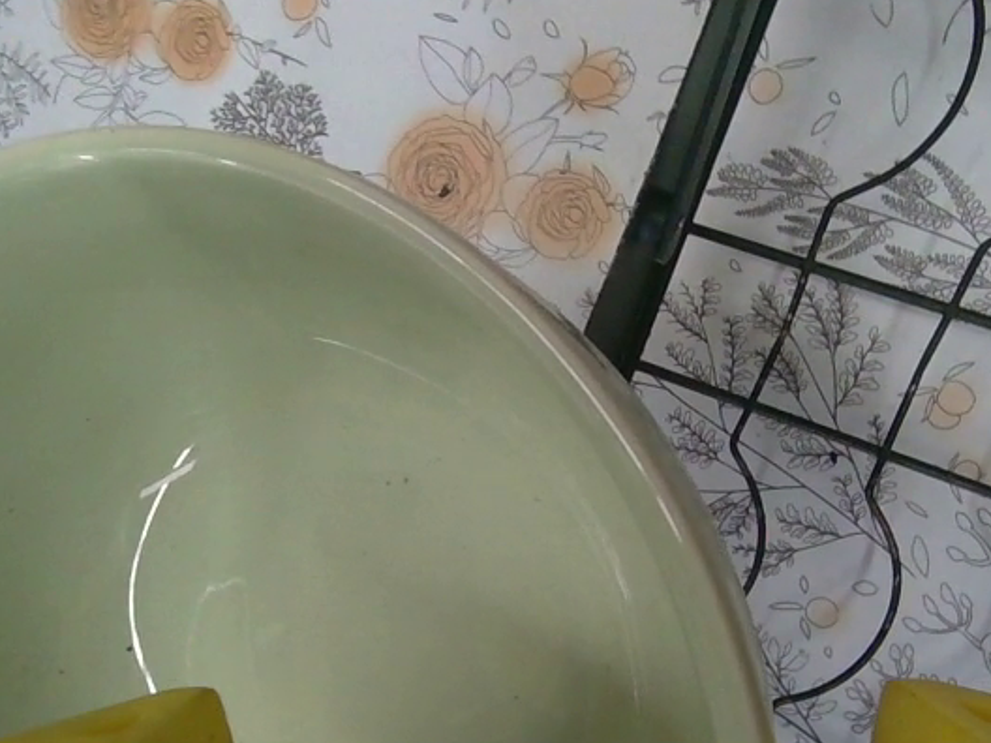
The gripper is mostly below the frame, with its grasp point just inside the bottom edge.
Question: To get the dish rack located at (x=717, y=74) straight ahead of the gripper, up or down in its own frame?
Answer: up

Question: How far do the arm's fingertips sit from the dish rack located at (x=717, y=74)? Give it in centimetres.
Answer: 12.0

